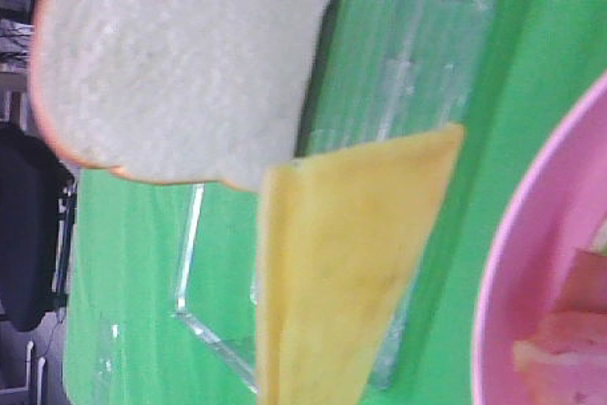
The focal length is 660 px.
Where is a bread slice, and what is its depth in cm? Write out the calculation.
Position in the image: (165, 89)
Opposite edges: (32, 95), (304, 95)
Span in the image = 304 - 32 = 272 px
Real span ≈ 12.8 cm
Distance from the camera = focal length * real span / span in the image = 660 * 12.8 / 272 = 31.1 cm
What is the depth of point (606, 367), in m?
0.183
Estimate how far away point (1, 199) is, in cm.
194.9
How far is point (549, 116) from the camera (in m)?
0.229
